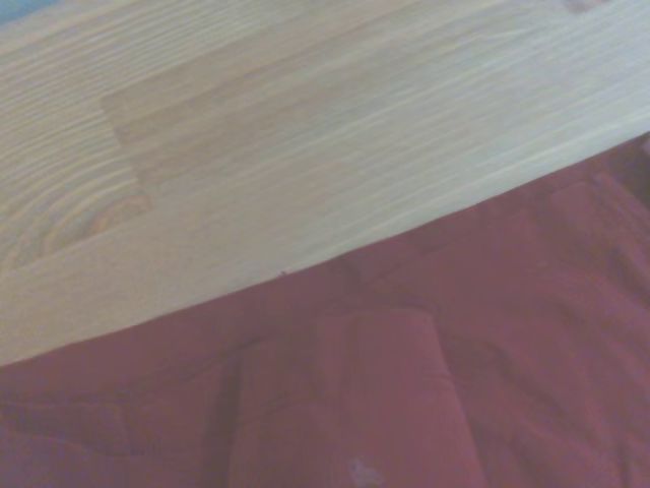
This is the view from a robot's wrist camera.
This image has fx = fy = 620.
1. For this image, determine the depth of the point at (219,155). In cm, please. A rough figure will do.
22 centimeters
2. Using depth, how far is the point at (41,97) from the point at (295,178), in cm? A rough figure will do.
9 centimeters
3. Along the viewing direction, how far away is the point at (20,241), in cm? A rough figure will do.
21 centimeters
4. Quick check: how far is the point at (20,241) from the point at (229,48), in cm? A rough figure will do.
10 centimeters
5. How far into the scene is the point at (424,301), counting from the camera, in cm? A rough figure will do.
20 centimeters
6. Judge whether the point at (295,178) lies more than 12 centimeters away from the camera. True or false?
true
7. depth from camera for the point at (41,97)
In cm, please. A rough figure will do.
22 centimeters
